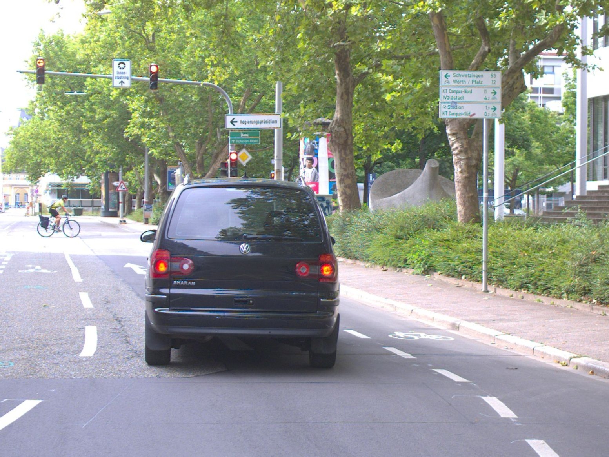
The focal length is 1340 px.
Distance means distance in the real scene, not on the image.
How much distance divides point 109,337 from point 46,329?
109 centimetres

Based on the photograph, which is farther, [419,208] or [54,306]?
[419,208]

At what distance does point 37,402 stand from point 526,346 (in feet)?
22.0

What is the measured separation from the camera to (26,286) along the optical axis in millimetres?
22533

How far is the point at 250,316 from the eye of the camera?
11271mm

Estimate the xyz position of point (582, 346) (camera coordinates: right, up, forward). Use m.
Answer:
(2.96, -1.25, 14.36)

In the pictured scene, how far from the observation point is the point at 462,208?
93.4 feet

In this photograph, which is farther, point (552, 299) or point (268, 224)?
point (552, 299)

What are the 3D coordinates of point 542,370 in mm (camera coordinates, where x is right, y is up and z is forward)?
(2305, -1362, 13063)

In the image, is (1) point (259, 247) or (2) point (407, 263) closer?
(1) point (259, 247)

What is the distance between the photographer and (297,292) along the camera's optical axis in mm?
11389

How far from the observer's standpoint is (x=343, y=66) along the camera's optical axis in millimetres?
32720

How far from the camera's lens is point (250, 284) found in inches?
447

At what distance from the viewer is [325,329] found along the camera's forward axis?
37.2 ft

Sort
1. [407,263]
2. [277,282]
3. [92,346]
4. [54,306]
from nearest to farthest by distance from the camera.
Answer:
1. [277,282]
2. [92,346]
3. [54,306]
4. [407,263]

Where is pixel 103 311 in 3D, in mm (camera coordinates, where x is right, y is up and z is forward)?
(-2716, -1116, 18099)

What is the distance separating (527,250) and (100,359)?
10510 mm

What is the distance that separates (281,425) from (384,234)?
788 inches

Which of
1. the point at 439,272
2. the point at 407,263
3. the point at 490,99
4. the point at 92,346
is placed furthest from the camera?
the point at 407,263

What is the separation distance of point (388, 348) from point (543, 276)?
6340 millimetres

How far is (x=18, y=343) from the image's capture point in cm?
1403

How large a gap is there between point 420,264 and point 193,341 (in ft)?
50.7

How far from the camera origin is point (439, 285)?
2339cm
